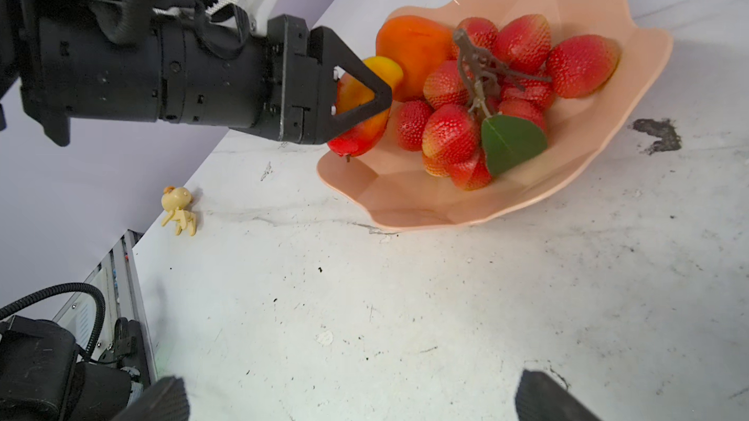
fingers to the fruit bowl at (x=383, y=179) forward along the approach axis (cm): 22.4
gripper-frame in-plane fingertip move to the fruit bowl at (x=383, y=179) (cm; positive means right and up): [3.5, -4.7]
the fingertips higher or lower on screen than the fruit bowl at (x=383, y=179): lower
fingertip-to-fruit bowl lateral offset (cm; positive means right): 3.5
